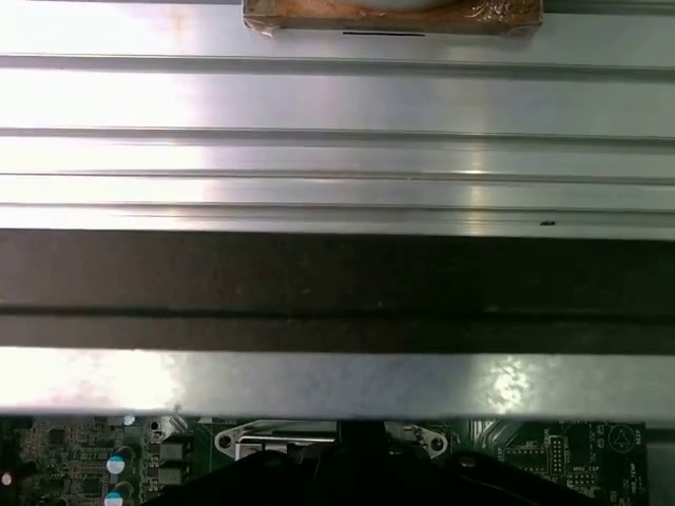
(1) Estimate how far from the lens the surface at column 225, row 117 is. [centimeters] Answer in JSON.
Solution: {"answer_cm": 22.2}
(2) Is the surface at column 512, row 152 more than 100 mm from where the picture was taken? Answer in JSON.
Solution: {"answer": true}
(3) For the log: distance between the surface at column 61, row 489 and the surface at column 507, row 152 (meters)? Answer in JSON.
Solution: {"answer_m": 0.269}
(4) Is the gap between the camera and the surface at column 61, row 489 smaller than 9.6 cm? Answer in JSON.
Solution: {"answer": false}
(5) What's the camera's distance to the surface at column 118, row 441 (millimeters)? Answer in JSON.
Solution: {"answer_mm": 184}
